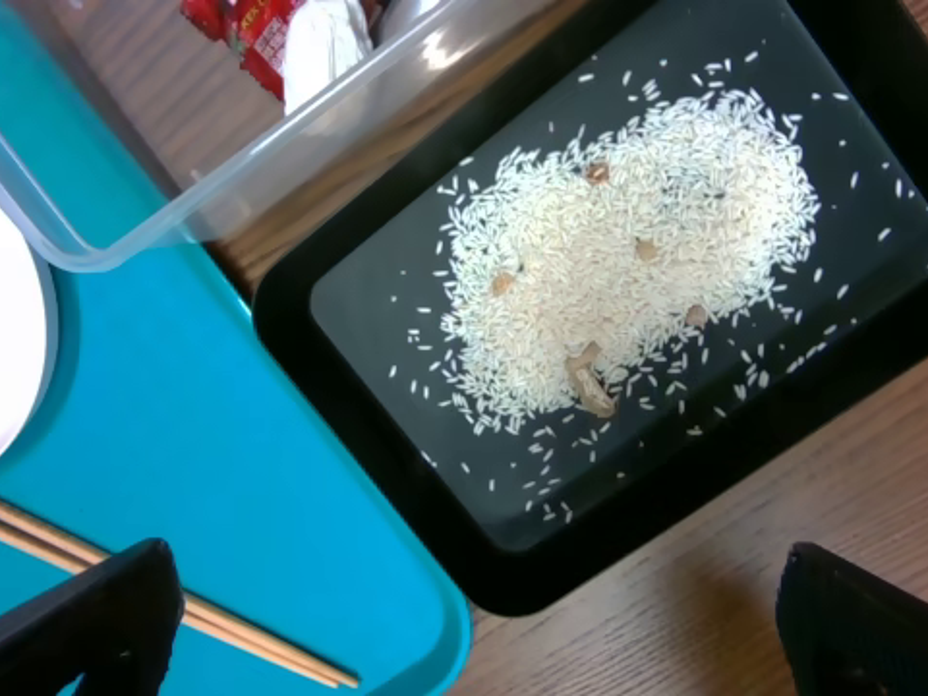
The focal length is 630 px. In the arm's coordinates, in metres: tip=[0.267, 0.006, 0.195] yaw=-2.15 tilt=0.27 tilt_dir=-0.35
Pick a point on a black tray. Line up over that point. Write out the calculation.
Black tray: at (517, 559)
Going straight down, the gripper lands at: (505, 350)
Gap right in the picture ≈ 0.008 m
Gap up in the picture ≈ -0.105 m
Picture right, in the arm's axes = (cos(yaw), sin(yaw)) = (cos(-2.15), sin(-2.15)) = (-0.547, -0.837)
Picture up, in the arm's axes = (-sin(yaw), cos(yaw)) = (0.837, -0.547)
Move = gap right × picture right + gap up × picture up = 0.008 × (-0.547, -0.837) + (-0.105) × (0.837, -0.547) = (-0.092, 0.051) m
New position = tip + move = (0.267, 0.006) + (-0.092, 0.051) = (0.175, 0.057) m
Length of the move = √((-0.092)² + 0.051²) = 0.105 m
Lined up before the move (within 0.02 m)? 0.105 ≥ 0.02, so no
